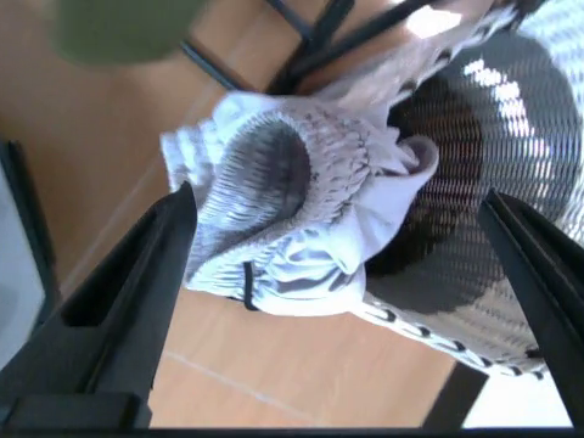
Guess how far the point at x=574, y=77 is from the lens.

20 in

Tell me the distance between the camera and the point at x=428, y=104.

26 in

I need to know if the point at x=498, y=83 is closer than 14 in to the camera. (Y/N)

N

